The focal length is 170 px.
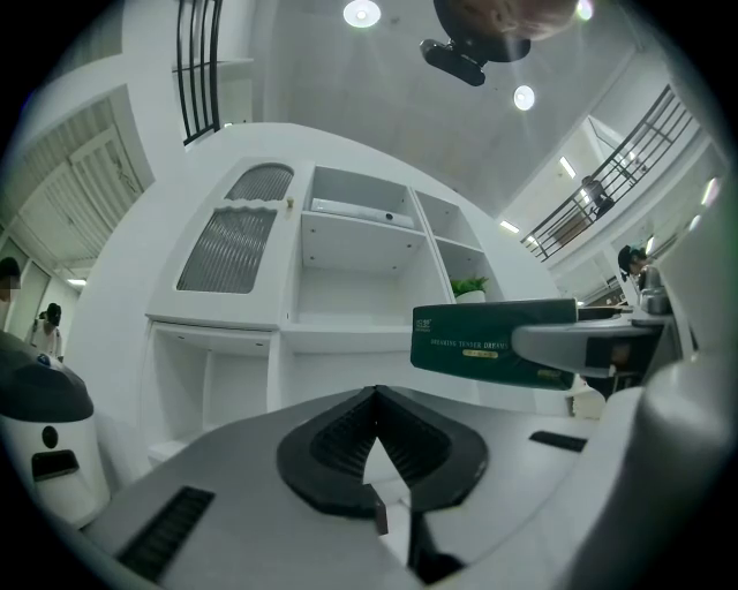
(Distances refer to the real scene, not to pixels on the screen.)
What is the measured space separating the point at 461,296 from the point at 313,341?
45.0 cm

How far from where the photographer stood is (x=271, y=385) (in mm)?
244

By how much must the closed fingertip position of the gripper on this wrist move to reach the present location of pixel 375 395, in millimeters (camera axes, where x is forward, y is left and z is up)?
(-10, 5, -8)

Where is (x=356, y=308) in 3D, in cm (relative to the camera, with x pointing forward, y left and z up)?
(61.6, 5.1, -3.9)

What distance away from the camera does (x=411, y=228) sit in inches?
20.74

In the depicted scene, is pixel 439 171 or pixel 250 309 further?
pixel 439 171

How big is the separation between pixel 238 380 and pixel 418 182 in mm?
1722

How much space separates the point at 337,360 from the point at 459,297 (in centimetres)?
43.0

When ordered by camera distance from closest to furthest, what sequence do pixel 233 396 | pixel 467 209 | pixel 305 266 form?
pixel 233 396
pixel 305 266
pixel 467 209

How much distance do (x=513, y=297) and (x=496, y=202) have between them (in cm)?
391.1

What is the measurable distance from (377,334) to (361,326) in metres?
0.043

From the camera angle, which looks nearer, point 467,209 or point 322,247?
point 322,247

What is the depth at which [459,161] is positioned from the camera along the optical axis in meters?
2.830

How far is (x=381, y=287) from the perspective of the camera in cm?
68.9

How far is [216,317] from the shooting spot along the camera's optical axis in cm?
24.0

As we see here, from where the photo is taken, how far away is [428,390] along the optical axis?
1.801 ft

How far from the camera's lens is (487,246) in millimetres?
1171

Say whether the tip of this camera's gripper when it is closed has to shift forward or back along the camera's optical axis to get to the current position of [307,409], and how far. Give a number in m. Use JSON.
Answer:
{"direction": "back", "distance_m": 0.035}

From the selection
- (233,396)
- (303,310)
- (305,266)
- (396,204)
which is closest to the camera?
(233,396)

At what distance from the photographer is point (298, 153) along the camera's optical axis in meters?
1.015

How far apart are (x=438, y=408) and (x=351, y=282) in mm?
604

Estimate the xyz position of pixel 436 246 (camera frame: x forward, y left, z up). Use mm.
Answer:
(525, -209, 165)

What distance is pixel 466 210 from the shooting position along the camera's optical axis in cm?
138.9

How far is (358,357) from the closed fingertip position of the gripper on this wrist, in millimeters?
449

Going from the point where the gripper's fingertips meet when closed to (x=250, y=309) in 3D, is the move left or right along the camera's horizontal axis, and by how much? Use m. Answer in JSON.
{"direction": "left", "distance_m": 0.216}

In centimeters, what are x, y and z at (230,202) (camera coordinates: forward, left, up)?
(35.3, 37.4, 25.4)

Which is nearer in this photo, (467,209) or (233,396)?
(233,396)
